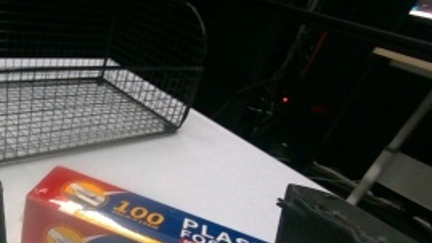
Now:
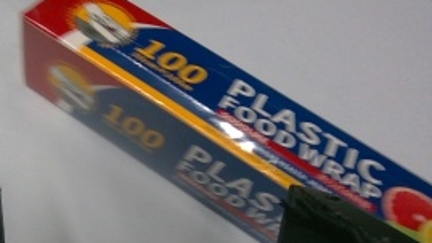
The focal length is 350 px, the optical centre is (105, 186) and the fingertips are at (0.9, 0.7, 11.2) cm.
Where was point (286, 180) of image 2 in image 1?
out of view
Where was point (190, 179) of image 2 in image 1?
out of view
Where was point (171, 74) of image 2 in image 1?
[140, 221]
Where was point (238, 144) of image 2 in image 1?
out of view
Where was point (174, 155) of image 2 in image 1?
out of view
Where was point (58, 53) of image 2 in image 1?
[57, 218]
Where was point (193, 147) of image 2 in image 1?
out of view
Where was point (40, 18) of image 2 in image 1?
[42, 196]
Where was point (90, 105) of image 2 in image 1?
out of view
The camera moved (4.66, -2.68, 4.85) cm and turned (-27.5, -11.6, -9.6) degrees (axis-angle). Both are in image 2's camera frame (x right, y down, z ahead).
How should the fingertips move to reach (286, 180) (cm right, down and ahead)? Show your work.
In image 1: out of view, so can't triangulate
Depth ~ 16.2 cm
Right of the camera = (x - centre x) * depth / focal length = (286 - 105) * 16.2 / 350 = 8.4 cm
Down from the camera = (y - centre y) * depth / focal length = (180 - 186) * 16.2 / 350 = -0.3 cm
Offset = (right, down, depth) - fingertips = (8.4, -0.3, 16.2) - (0.9, 0.7, 11.2) = (7.5, -1.0, 5.0) cm
Between the fingers? no
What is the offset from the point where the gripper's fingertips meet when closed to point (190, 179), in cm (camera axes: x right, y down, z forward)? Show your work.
In image 1: out of view, so can't triangulate
Depth ~ 19.8 cm
Right of the camera = (x - centre x) * depth / focal length = (190 - 105) * 19.8 / 350 = 4.8 cm
Down from the camera = (y - centre y) * depth / focal length = (179 - 186) * 19.8 / 350 = -0.4 cm
Offset = (right, down, depth) - fingertips = (4.8, -0.4, 19.8) - (0.9, 0.7, 11.2) = (3.9, -1.1, 8.6) cm
Between the fingers? no
